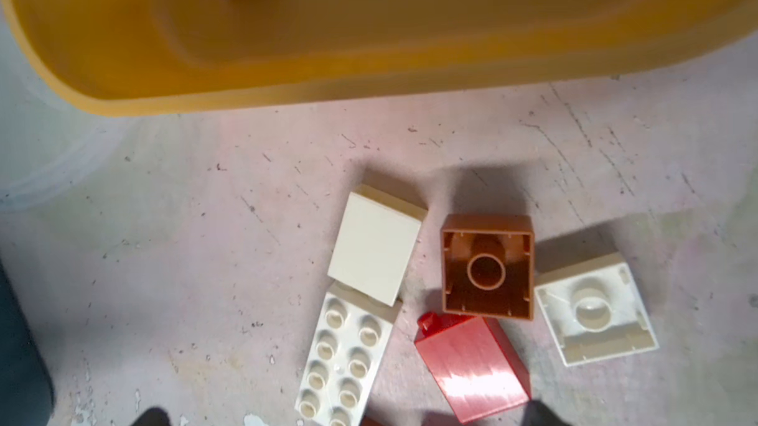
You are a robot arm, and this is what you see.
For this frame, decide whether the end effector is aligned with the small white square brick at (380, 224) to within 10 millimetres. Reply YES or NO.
NO.
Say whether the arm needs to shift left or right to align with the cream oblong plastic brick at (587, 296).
Right.
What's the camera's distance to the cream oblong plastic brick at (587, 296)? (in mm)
155 millimetres.
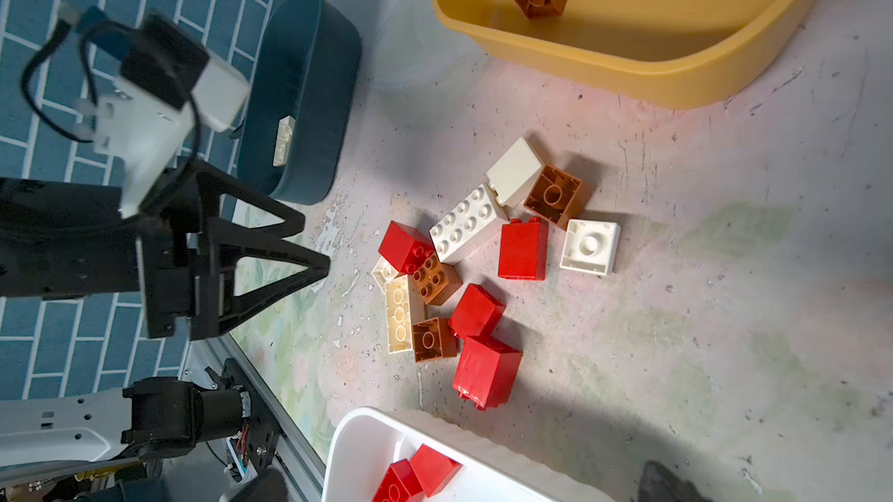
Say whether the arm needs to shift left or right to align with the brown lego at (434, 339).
Left.
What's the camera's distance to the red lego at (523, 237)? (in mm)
266 millimetres.
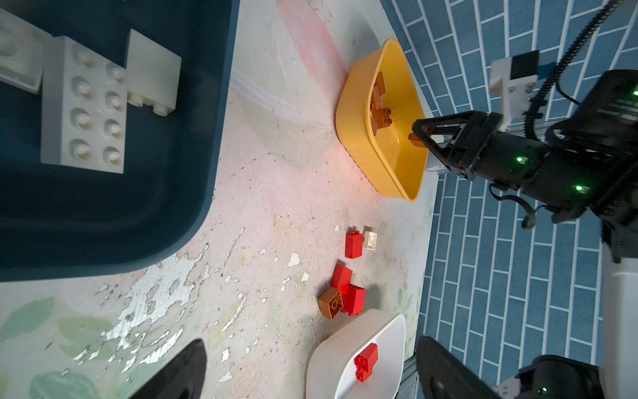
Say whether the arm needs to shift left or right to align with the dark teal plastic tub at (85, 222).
Left.
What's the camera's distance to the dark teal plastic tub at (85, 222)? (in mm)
151 millimetres.
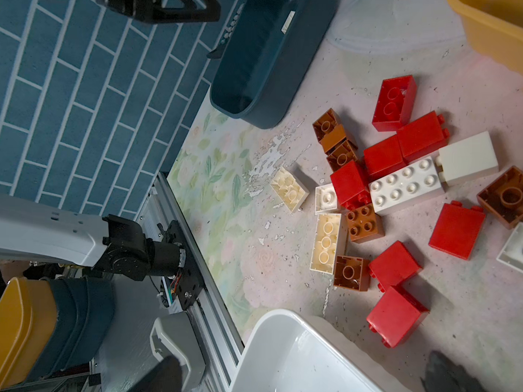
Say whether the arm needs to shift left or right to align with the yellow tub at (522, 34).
Right.
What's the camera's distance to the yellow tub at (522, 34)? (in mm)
167 millimetres.
